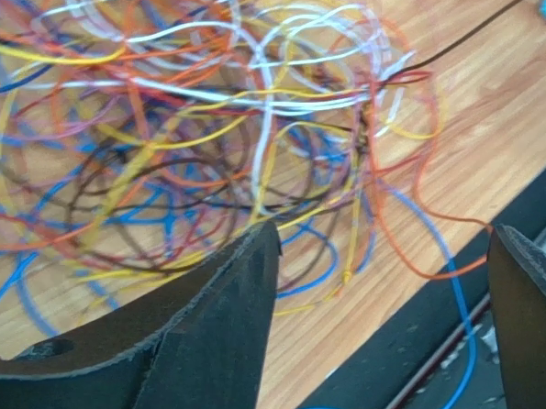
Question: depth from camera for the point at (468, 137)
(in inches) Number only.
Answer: 16.1

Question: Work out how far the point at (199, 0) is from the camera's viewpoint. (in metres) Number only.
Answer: 0.358

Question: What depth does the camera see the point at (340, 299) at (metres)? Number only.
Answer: 0.323

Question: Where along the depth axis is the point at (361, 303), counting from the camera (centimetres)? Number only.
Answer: 32.7

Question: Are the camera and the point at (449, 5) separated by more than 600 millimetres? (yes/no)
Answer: no

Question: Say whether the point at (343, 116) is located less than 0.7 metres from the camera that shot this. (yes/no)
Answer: yes

